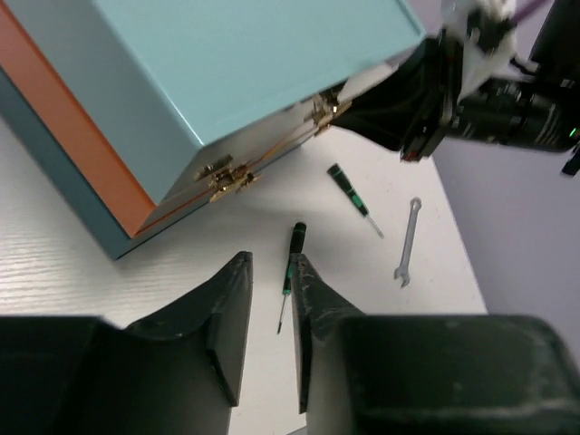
Would the screwdriver located at column 335, row 171 remain out ahead of the end effector after it moves 80 centimeters forward? (Y/N)
=> N
What left-right shift would put the TCP in line with the screwdriver located at column 335, row 171 (centimetres)? Count right as positive.
=> 8.6
